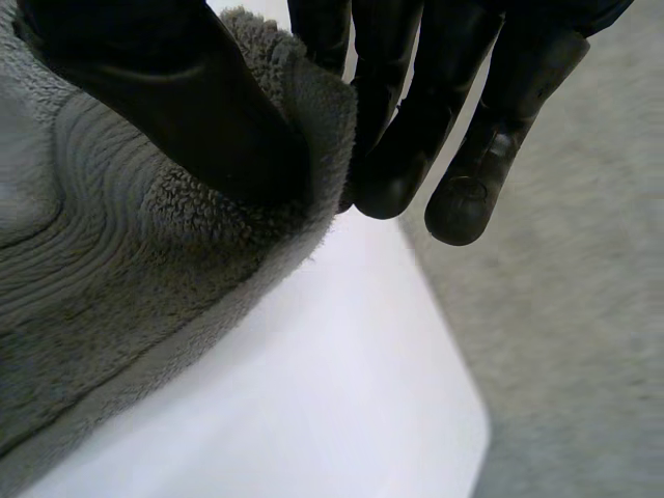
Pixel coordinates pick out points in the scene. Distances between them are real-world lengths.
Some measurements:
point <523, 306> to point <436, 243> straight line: 15.4cm
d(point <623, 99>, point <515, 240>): 21.0cm
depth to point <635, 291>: 51.1cm
